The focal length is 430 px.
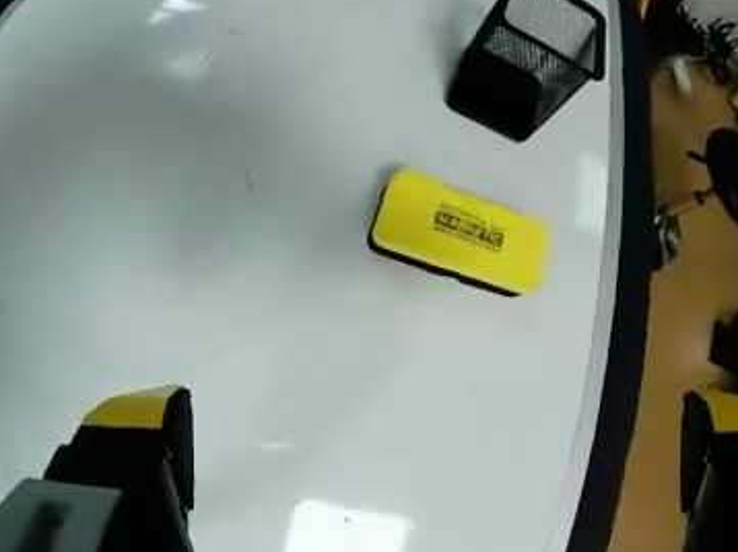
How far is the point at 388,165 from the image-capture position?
0.934ft

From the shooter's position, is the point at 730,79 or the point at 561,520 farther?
the point at 730,79

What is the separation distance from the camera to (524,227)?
0.870ft

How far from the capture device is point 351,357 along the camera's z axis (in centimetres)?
25.5

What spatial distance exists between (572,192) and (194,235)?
277 millimetres

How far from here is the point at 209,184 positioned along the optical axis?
0.847 feet

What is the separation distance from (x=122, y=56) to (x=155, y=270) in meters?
0.168

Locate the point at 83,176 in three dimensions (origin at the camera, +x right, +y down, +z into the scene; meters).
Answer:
(-0.195, -0.057, 0.241)

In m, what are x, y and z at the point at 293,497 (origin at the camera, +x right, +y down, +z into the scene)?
(-0.048, 0.131, 0.232)

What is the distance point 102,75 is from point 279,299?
0.704 feet

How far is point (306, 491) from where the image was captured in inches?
9.19

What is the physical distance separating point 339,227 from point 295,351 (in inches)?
3.16

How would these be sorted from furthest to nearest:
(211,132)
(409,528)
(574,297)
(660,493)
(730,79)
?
(730,79), (660,493), (574,297), (211,132), (409,528)

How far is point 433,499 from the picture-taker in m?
0.246

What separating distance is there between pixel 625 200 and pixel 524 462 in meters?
0.233

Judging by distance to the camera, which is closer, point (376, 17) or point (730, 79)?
point (376, 17)

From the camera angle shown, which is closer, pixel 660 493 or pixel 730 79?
pixel 660 493

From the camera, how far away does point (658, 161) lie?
4.660 feet

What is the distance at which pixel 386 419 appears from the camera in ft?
0.825

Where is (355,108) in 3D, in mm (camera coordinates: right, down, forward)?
(-12, -116, 288)

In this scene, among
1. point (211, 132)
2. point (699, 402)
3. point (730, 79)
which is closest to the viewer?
point (699, 402)

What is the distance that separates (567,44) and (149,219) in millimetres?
311

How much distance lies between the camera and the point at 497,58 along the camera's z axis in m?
0.239
